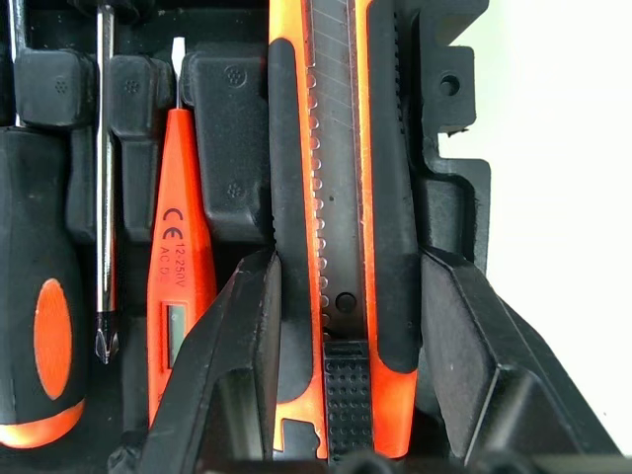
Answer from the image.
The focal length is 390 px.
### What's the range from the camera to the orange utility knife at (x=336, y=197)? Reply in plain English.
It's about 102 millimeters away.

### What's the depth to the point at (x=407, y=449)? Reply in plain English.
Roughly 104 millimeters from the viewpoint.

### Calculate the distance from the point at (x=467, y=222) to the orange utility knife at (x=336, y=197). Reply in plain English.
That's roughly 34 millimeters.

### How distant is the point at (x=407, y=449) from the point at (x=270, y=73)? Reply in plain English.
103 millimeters or so.

